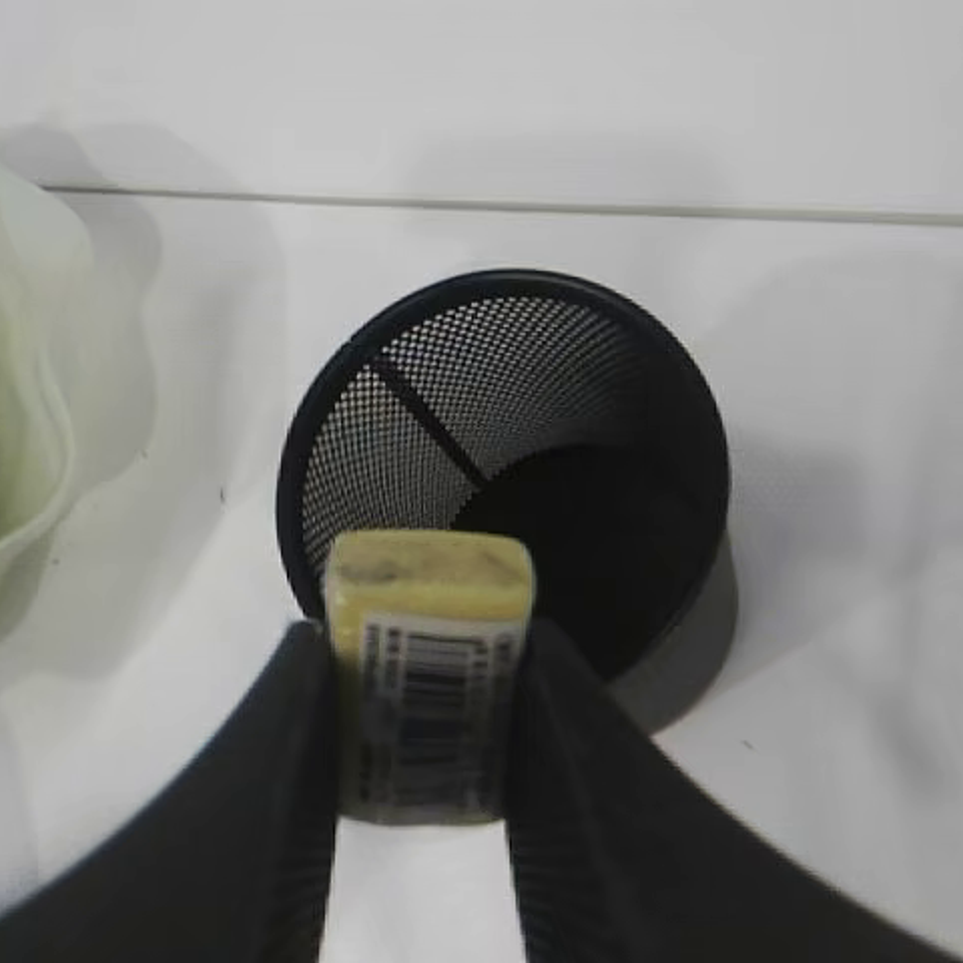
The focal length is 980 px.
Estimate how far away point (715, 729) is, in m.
0.24
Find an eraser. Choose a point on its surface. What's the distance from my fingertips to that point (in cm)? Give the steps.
Where the fingertips would meet: pixel (417, 650), depth ≈ 12.1 cm
Eraser: pixel (430, 673), depth ≈ 10.4 cm
Ahead = object depth - fingertip depth = 10.4 - 12.1 = -1.7 cm
Right of the fingertips ≈ 0.1 cm
Down from the fingertips ≈ -0.1 cm
Straight-line distance = √(ahead² + right² + down²) = √((-1.7)² + 0.1² + (-0.1)²) = 1.7 cm
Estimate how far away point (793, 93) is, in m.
0.29
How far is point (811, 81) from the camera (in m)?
0.29
